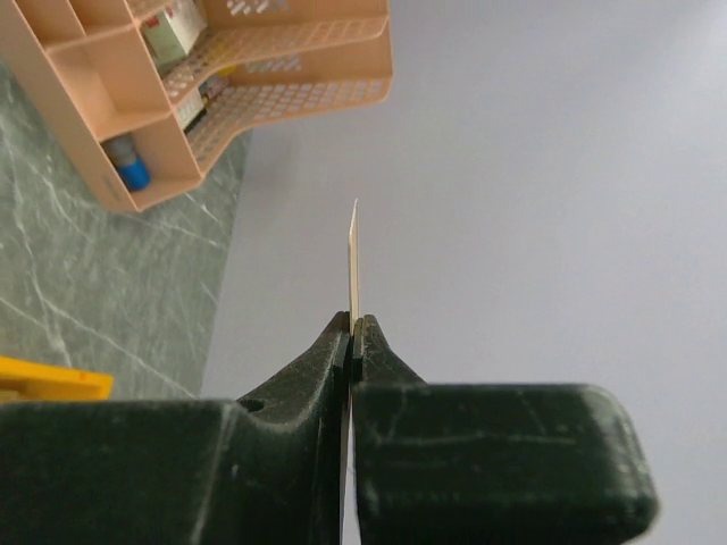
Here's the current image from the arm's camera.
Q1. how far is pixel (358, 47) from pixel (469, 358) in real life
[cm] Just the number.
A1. 45.6

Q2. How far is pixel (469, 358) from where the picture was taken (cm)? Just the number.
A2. 61.3

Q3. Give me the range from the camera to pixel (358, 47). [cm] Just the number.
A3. 61.4

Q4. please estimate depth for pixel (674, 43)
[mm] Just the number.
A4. 711

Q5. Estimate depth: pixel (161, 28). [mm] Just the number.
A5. 465

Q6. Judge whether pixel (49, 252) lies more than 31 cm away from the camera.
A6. Yes

